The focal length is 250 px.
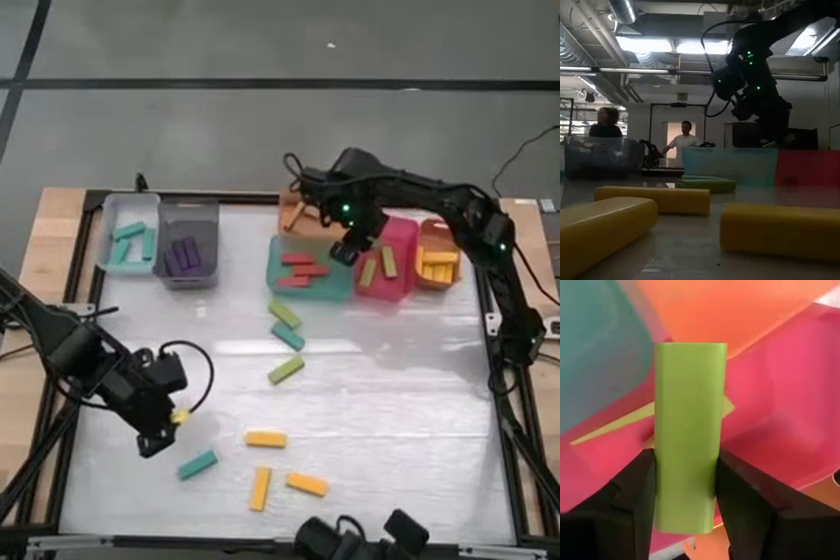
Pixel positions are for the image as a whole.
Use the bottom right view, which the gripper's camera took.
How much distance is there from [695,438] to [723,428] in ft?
0.452

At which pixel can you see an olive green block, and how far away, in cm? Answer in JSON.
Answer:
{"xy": [690, 438], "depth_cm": 9.2}

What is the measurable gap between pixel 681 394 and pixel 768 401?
0.153 metres

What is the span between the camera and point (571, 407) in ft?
0.560

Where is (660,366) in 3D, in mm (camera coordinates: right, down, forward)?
(-14, -18, 86)

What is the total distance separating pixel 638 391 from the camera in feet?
0.590

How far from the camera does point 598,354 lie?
155mm

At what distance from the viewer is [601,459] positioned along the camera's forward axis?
206 millimetres

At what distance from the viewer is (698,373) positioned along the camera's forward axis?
0.087 metres

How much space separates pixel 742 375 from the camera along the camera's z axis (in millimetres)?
203

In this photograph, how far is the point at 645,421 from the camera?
19.8cm

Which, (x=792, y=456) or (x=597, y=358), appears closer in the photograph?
(x=597, y=358)

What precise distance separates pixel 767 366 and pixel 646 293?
0.107m

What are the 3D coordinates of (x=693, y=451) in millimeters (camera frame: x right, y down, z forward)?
(-3, 11, 94)

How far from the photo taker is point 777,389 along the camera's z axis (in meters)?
0.221

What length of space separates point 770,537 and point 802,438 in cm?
16.8

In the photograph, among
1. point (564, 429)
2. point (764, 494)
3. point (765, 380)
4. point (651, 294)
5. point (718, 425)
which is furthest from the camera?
point (765, 380)

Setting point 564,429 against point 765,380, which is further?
point 765,380
